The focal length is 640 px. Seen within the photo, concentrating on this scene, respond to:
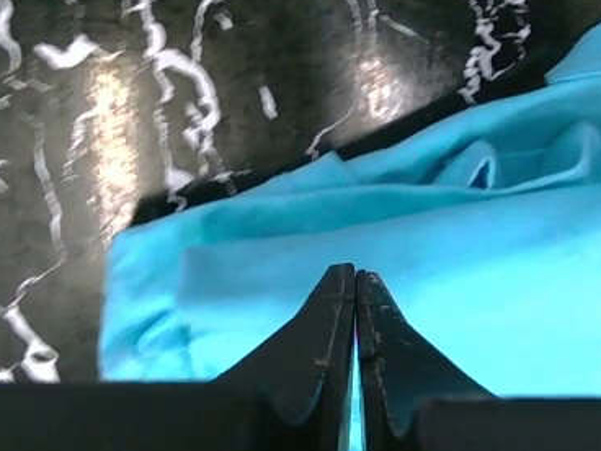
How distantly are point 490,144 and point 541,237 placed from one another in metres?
0.037

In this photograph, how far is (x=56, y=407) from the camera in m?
0.035

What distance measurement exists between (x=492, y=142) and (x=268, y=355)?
134 millimetres

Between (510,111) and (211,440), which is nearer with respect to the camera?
(211,440)

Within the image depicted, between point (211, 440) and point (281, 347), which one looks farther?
point (281, 347)

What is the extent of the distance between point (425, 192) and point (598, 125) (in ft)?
0.220

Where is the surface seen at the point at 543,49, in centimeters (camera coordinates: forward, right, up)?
(20.2, 8.0, 5.8)

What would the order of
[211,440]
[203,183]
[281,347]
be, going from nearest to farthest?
[211,440], [281,347], [203,183]

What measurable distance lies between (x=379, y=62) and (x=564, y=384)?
0.131 metres

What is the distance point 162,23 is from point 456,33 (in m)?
0.092

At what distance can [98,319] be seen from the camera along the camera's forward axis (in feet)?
0.755

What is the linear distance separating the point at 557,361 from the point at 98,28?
7.30 inches

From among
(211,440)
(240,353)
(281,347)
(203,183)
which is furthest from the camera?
(203,183)

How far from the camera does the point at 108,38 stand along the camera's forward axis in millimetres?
198

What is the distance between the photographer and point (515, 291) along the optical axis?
0.192m

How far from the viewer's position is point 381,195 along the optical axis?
19.3cm

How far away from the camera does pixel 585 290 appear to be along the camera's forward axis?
196 millimetres

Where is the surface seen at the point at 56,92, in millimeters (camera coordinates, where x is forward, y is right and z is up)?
(204, -75, 41)

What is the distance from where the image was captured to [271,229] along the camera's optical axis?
0.199 m

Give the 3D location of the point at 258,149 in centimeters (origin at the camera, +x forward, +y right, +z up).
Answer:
(21.1, -1.3, 2.5)

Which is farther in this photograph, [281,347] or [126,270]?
[126,270]

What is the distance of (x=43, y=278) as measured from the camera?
0.736 ft

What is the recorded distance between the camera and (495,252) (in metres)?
0.183
